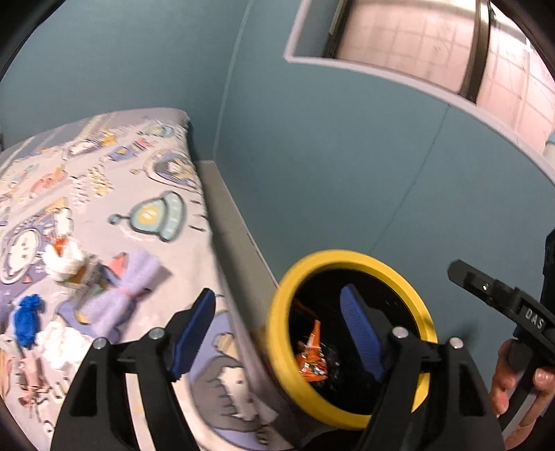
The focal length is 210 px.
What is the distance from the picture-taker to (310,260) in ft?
0.984

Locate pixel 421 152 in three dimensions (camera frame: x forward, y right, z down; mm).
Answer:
(321, 279, -161)

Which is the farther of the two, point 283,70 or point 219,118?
point 219,118

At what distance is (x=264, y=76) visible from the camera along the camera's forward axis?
31.27 inches

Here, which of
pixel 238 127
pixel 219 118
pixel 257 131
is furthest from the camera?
pixel 219 118

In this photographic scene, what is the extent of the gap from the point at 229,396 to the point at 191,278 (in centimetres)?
18.3

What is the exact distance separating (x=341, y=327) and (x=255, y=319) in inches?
18.68

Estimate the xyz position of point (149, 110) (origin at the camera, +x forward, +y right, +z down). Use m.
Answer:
(1.030, -0.837, -0.823)

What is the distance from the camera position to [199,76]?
3.641 ft

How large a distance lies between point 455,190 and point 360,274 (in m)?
0.238

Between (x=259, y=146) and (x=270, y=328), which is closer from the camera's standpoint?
(x=270, y=328)

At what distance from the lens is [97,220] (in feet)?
1.054

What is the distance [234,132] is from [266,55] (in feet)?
1.763

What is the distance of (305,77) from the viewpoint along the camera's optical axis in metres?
0.564

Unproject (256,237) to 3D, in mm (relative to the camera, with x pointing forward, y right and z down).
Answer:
(1057, -104, 6)

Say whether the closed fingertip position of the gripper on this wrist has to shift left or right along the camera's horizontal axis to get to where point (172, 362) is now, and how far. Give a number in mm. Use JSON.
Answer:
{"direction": "left", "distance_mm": 37}

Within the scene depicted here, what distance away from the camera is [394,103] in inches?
13.45

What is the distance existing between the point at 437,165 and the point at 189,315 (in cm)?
43.0

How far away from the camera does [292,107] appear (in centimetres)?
65.6

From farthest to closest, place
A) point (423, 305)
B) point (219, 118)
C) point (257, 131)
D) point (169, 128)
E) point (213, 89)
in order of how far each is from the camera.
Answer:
point (219, 118)
point (213, 89)
point (257, 131)
point (169, 128)
point (423, 305)

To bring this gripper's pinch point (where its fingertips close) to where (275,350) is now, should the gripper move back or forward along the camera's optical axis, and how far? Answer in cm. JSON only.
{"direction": "forward", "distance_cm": 6.4}

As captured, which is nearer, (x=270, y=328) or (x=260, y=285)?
(x=270, y=328)

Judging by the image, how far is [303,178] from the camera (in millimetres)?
670

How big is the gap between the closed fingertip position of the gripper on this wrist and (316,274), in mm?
188

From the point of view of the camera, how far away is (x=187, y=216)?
16.11 inches

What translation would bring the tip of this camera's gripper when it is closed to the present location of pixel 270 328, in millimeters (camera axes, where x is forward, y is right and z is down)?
(83, -8, 64)

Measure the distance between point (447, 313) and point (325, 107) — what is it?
0.603 metres
